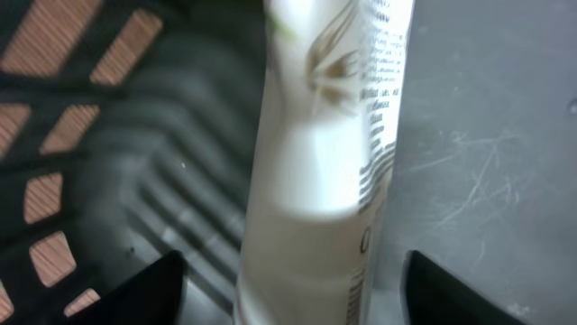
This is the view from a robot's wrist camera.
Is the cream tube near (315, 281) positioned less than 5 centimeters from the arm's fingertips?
Yes
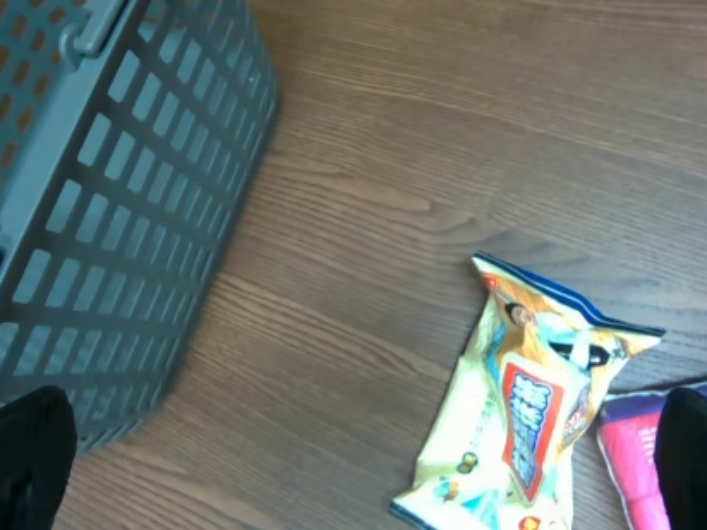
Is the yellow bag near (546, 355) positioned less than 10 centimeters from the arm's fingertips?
No
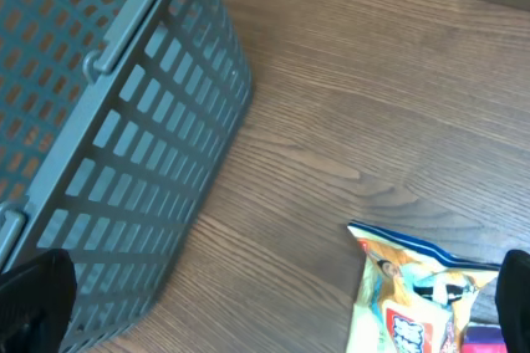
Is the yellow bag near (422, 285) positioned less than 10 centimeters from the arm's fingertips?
No
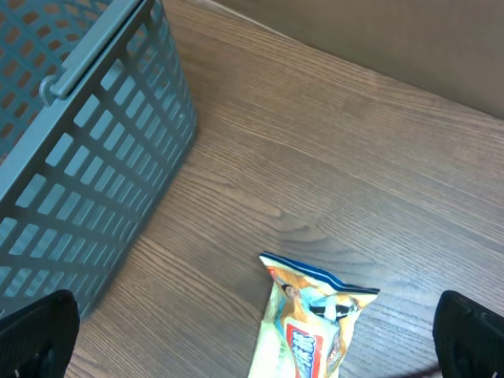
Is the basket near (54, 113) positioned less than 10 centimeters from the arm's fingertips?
No
